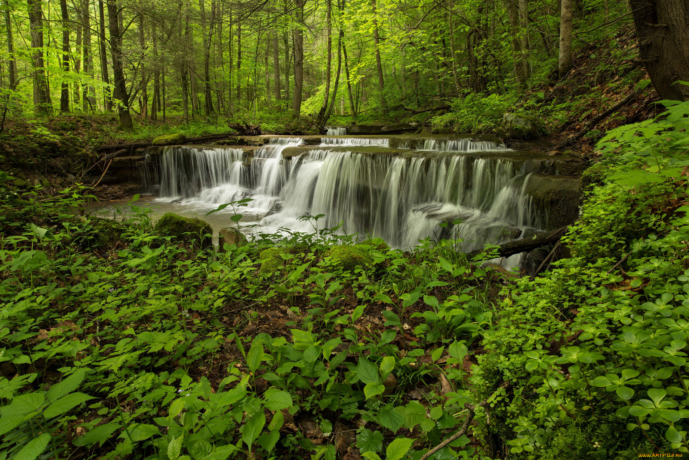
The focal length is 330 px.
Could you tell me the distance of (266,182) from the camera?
1084 centimetres

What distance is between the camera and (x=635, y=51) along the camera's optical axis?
7.11m

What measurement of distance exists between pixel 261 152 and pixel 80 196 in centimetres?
728

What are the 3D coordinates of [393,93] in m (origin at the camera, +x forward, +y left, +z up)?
(18.95, -2.84, 7.91)

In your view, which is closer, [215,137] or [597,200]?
[597,200]

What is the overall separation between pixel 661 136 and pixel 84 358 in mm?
4276

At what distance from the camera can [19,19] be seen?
11766 mm

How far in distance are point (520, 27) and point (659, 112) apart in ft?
21.2

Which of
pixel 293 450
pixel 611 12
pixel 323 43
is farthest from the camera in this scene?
pixel 323 43

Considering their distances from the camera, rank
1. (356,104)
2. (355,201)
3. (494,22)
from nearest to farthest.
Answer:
(355,201) → (494,22) → (356,104)

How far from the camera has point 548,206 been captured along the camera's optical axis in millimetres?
5152

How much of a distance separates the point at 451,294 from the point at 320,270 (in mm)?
1268

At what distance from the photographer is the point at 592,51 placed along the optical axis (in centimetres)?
980

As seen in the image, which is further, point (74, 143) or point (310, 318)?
point (74, 143)

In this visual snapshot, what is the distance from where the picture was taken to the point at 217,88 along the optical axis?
72.4 ft

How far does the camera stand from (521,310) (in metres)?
1.75

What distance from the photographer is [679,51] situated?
3.65m

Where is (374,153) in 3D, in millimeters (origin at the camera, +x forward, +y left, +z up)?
(8320, -768, 1953)

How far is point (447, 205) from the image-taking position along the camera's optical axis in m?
6.81

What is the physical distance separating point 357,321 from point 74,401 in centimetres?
180

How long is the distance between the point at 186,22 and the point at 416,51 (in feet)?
39.6

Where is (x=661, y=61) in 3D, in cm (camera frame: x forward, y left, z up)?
(380, -370, 196)

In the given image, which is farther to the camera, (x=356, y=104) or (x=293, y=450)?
(x=356, y=104)
